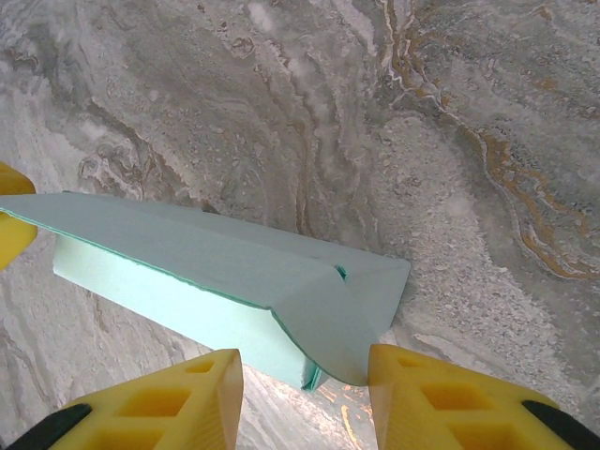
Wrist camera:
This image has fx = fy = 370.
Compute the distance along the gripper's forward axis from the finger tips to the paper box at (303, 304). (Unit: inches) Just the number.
0.3

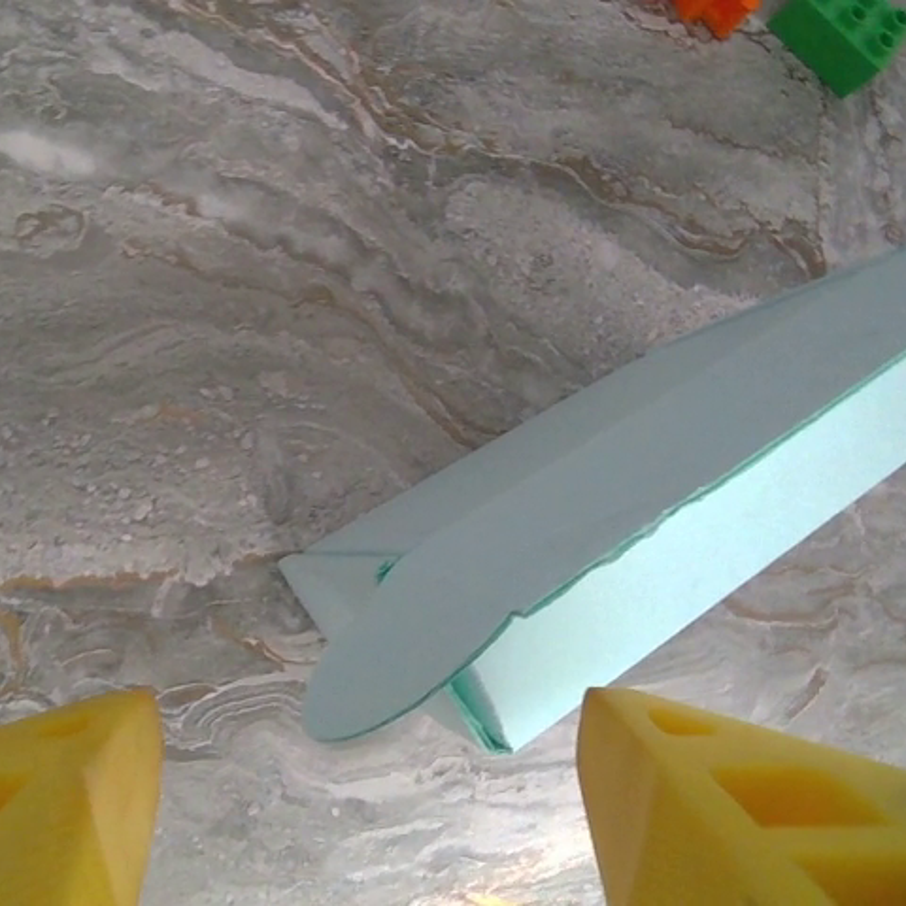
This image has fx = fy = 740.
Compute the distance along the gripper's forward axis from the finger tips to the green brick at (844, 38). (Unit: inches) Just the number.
11.1

